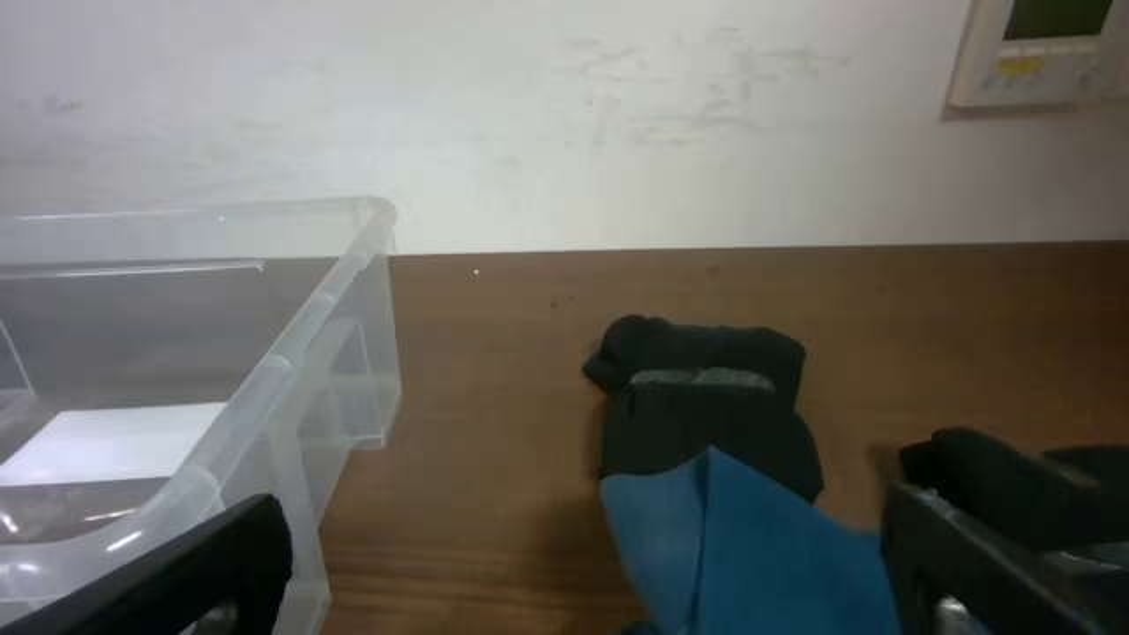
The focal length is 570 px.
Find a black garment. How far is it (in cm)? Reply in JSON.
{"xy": [648, 344], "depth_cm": 40.3}
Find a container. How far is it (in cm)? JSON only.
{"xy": [201, 364], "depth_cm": 43.5}
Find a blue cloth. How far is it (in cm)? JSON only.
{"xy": [743, 563], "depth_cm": 20.0}
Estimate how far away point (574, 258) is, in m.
0.61
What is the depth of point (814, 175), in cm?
57.2
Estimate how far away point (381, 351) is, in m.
0.38
